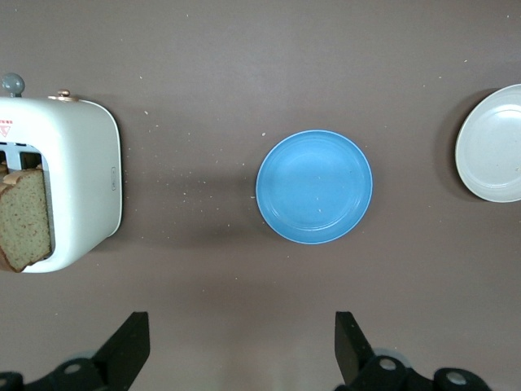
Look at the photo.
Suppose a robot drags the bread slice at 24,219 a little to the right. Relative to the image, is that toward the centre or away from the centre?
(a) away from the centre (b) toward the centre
b
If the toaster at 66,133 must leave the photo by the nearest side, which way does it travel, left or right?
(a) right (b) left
b
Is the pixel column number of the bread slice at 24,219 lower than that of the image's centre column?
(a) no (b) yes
b
